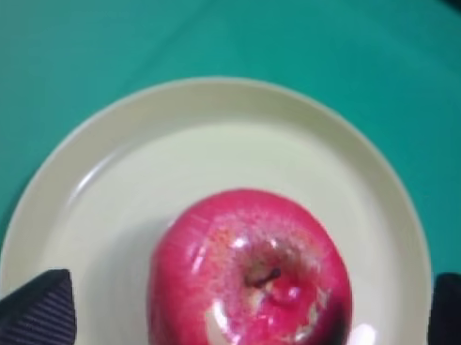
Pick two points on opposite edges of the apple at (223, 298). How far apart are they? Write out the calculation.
Actual size ~ 6.9 cm
Edges: (149, 298), (351, 298)
Size in the image = 351 - 149 = 202 px
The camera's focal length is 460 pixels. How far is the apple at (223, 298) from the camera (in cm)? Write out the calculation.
Distance from the camera = focal length * actual size / size in the image = 460 * 6.9 / 202 = 15.7 cm
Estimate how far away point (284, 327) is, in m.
0.147
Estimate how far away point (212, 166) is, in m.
0.237
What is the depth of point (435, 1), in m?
0.305
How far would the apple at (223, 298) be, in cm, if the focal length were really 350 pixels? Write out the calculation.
Distance from the camera = focal length * actual size / size in the image = 350 * 6.9 / 202 = 12.0 cm
